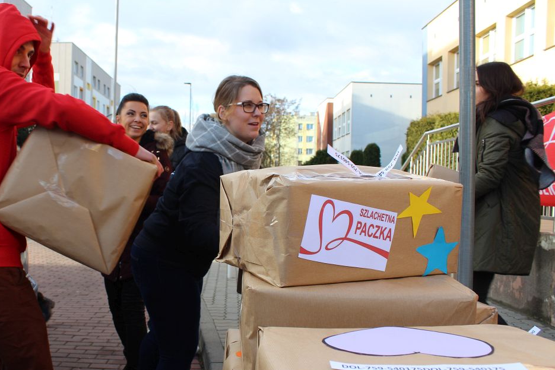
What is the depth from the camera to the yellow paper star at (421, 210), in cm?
176.9
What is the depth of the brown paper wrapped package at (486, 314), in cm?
195.6
